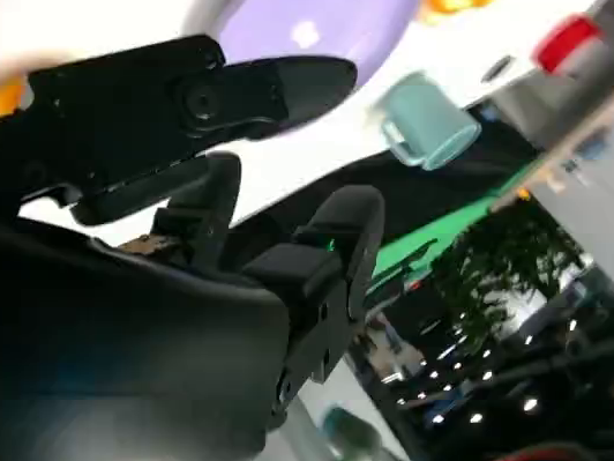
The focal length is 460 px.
Operator: What's the actual width across the mug at (427, 132)?
A. 10in
B. 2in
C. 5in
D. 1in
Robot: C. 5in
